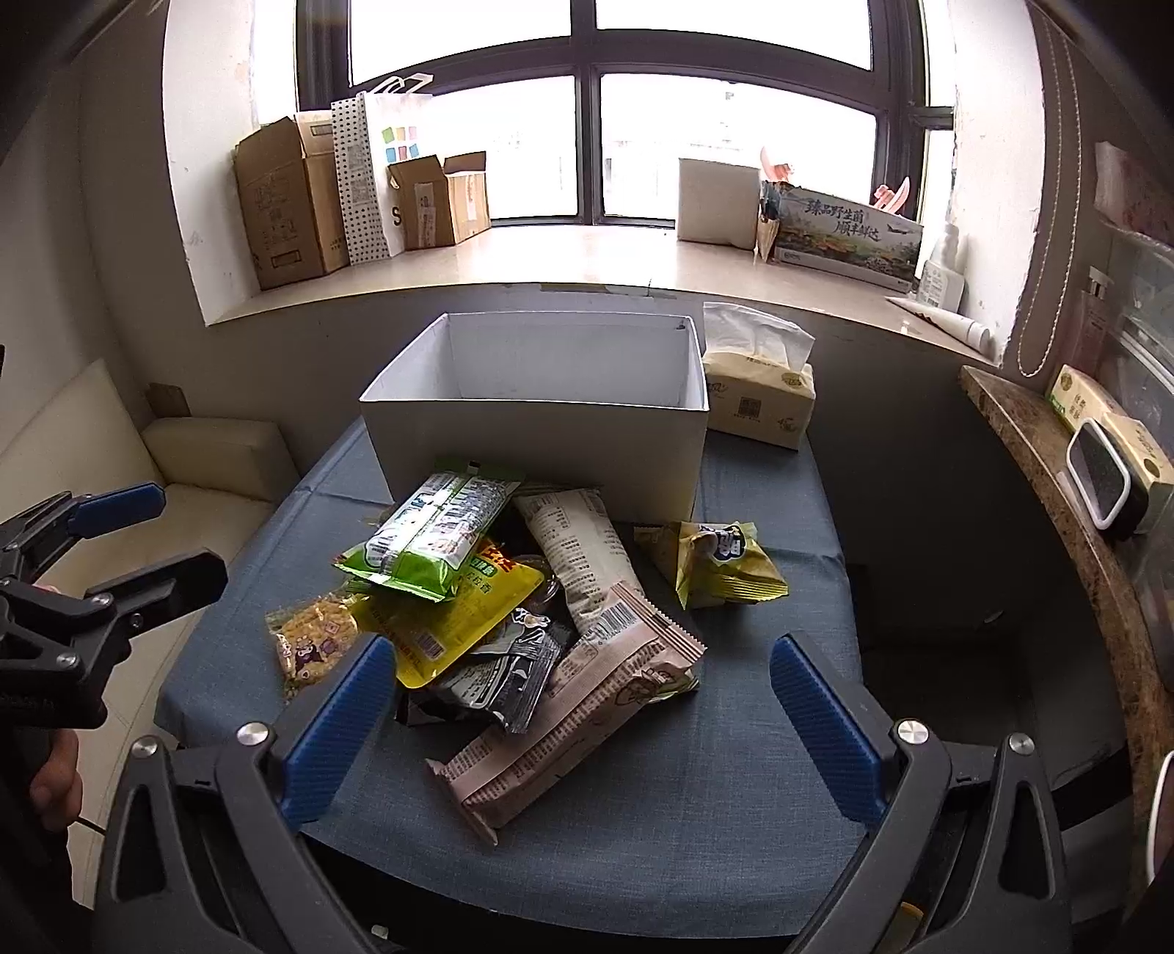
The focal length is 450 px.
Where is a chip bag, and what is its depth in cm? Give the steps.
Position in the image: (715, 564)
Opposite edges: (708, 523), (715, 605)
Span in pixels = sqrt((715 - 708)^2 + (605 - 523)^2) = 82 px
Actual span ≈ 5.8 cm
Distance = focal length * actual span / span in pixels = 450 * 5.8 / 82 = 31.8 cm
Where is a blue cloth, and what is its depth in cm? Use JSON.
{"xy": [703, 823], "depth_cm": 21.7}
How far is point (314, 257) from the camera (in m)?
0.725
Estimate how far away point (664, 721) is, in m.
0.269
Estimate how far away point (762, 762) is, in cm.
24.1
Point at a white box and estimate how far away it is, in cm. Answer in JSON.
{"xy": [491, 405], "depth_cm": 33.3}
